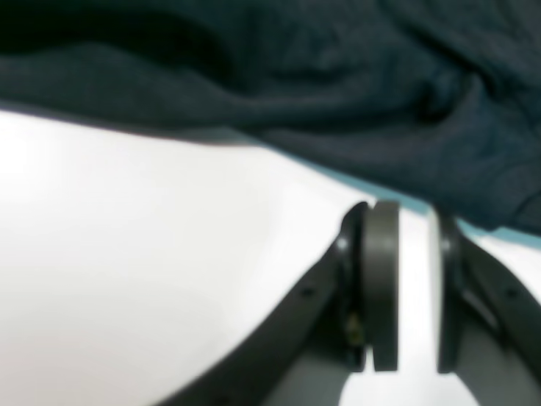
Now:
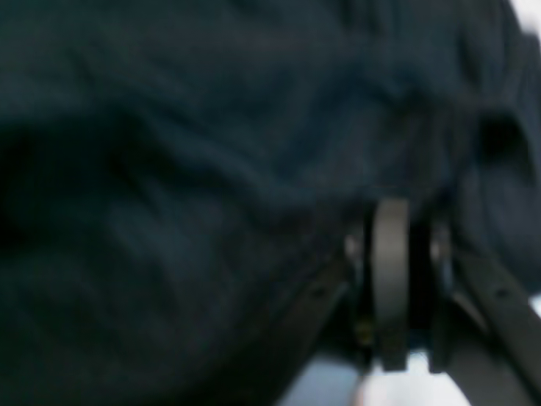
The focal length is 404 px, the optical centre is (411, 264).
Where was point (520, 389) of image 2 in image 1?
on the gripper
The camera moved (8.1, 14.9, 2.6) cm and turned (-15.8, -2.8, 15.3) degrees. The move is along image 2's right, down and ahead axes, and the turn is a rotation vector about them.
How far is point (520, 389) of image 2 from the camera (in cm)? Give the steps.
Match in image 1: it moves with the camera, so can't triangulate
Depth by eye ≈ 6.3 cm
